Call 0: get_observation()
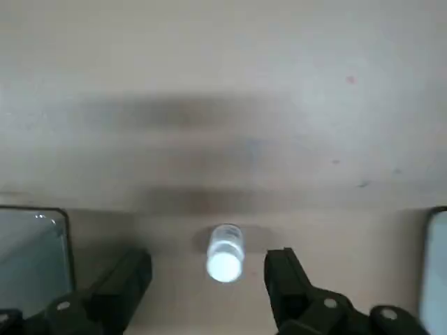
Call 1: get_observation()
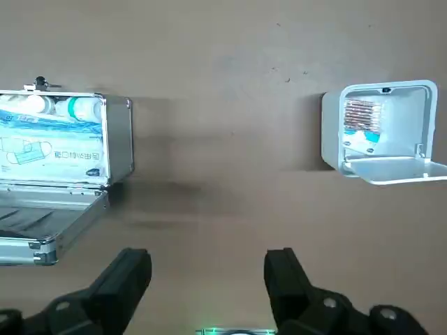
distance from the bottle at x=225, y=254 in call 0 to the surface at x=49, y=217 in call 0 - 0.190 m.
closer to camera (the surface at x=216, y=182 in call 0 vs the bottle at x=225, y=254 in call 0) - The bottle at x=225, y=254 in call 0.
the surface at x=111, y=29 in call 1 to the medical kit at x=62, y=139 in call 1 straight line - 0.235 m.
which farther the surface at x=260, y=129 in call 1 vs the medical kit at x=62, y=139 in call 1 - The surface at x=260, y=129 in call 1.
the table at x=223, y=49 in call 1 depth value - 0.518 m.
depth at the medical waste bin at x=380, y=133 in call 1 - 0.533 m.
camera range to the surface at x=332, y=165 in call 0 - 0.269 m.
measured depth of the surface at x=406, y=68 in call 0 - 0.245 m.
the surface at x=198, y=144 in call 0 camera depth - 0.271 m.
